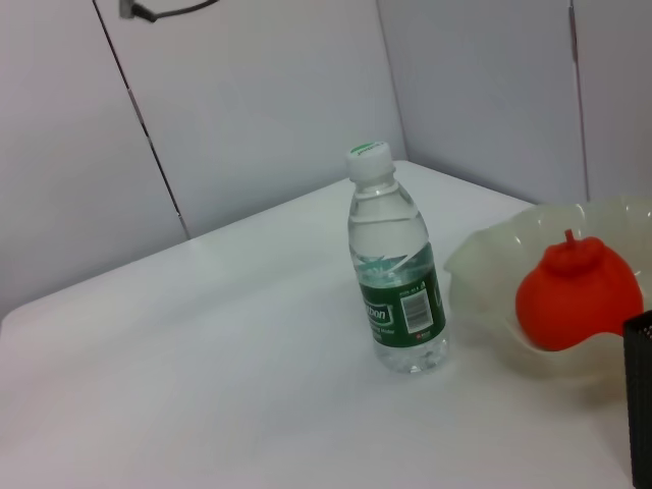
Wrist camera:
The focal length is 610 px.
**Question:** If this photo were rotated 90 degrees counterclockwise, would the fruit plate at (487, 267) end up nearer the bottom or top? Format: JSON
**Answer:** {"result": "top"}

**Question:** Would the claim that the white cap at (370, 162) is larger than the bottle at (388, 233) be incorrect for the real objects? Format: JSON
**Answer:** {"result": "yes"}

